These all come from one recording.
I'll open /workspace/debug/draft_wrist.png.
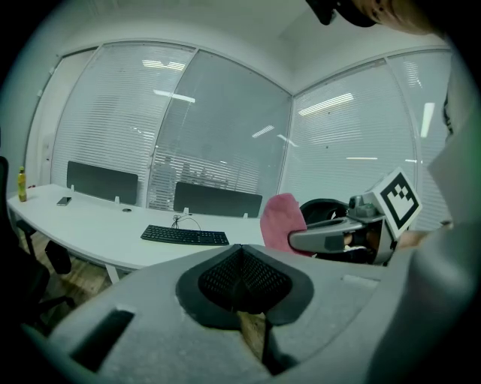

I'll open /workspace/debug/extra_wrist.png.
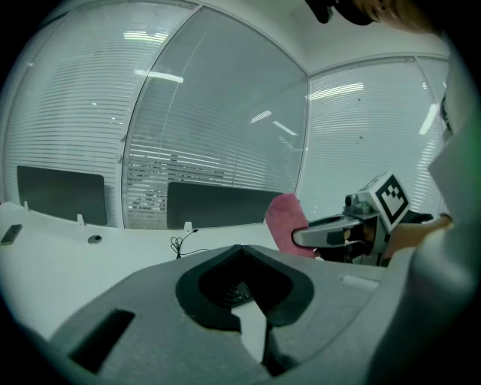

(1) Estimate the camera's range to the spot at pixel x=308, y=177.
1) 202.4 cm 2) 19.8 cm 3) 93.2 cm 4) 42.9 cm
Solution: 3
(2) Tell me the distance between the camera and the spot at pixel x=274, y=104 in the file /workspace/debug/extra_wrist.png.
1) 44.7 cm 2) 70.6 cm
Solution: 2
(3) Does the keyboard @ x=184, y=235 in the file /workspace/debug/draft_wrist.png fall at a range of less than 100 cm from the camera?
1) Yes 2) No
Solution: 1
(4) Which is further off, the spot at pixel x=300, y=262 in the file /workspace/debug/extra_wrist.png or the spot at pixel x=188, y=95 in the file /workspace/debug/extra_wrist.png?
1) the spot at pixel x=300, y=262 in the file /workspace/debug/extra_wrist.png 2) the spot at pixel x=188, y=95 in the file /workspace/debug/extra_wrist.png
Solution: 2
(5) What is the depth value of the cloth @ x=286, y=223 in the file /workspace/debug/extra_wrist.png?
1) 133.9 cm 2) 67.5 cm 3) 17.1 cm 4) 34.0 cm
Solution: 3
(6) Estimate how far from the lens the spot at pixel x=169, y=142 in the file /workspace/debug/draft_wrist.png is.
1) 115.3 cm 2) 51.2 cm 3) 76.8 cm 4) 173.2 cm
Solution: 3
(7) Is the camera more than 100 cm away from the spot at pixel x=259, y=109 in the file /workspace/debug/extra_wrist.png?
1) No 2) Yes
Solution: 1
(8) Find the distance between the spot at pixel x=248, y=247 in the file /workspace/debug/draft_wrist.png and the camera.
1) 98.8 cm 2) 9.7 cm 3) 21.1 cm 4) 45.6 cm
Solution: 2
